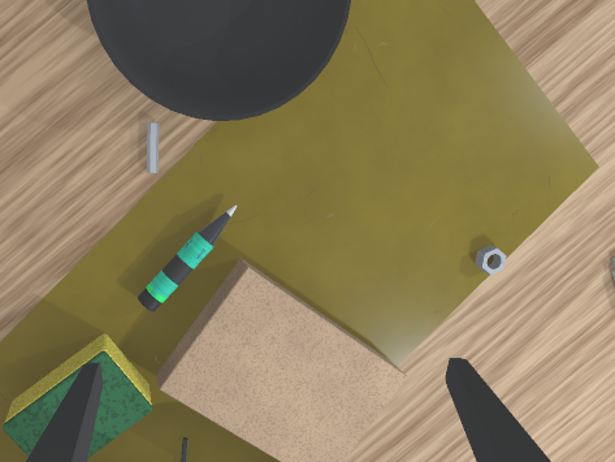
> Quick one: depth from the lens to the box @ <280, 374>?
0.448 metres
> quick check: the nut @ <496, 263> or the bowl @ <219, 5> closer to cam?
the bowl
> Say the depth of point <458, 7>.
0.462 metres
